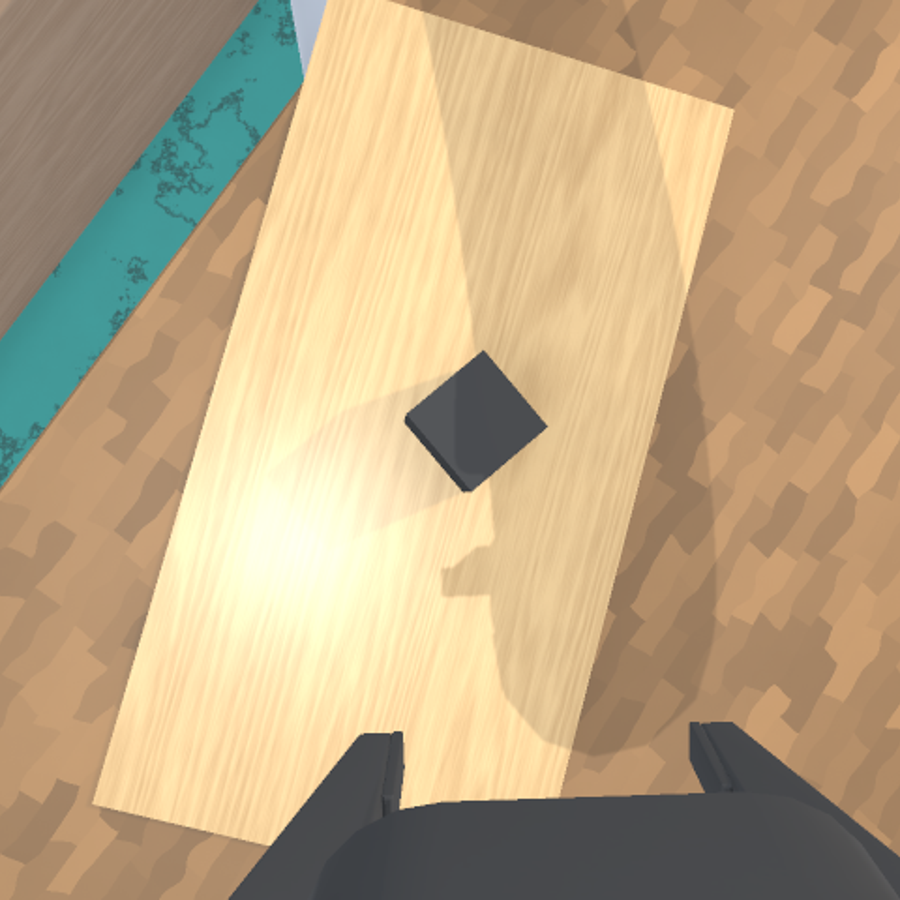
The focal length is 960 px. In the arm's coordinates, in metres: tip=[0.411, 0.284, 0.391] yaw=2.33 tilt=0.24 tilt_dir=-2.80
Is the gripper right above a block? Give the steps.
Block: pixel (475, 422)
Going straight down, the gripper lands at: (430, 575)
Offset right in the image ≈ 0.020 m
Offset up in the image ≈ 0.073 m
Image right, in the arm's axes = (cos(yaw), sin(yaw)) = (cos(2.33), sin(2.33)) = (-0.688, 0.725)
Image up, in the arm's axes = (-sin(yaw), cos(yaw)) = (-0.725, -0.688)
Move = offset right × image right + offset up × image up = 0.020 × (-0.688, 0.725) + 0.073 × (-0.725, -0.688) = (-0.067, -0.036) m
New position = tip + move = (0.411, 0.284) + (-0.067, -0.036) = (0.344, 0.248) m
Distance to move = √((-0.067)² + (-0.036)²) = 0.076 m
Lined up (within 0.02 m)? 0.076 ≥ 0.02, so no
